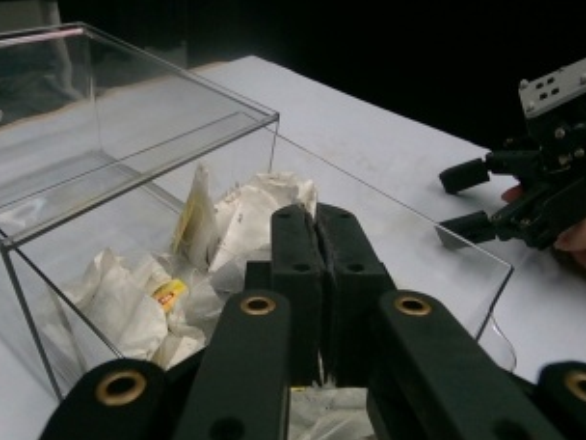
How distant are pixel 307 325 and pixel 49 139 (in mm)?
333

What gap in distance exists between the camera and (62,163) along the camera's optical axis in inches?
13.72

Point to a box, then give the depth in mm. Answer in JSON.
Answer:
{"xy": [101, 130], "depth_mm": 354}

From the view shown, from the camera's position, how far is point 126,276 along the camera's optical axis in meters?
0.195

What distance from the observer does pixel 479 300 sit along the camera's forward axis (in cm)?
20.3

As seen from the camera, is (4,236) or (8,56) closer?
(4,236)

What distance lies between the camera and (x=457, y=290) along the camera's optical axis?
20.9 centimetres

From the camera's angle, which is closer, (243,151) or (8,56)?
(243,151)

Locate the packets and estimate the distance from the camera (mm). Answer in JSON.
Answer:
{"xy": [245, 217], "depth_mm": 216}

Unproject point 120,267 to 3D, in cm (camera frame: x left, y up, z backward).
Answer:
(8.4, -2.3, -20.0)

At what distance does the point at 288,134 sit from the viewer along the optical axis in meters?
0.456

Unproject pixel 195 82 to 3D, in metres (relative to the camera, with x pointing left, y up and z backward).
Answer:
(0.062, 0.088, -0.263)

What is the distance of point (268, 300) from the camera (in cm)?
7.4

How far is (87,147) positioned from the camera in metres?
0.360

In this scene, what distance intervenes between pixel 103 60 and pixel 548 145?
1.078 feet

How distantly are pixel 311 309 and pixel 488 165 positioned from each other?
353 millimetres

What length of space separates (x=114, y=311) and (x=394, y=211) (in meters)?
0.140

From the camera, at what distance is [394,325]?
6.8 cm

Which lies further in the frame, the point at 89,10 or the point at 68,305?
the point at 89,10
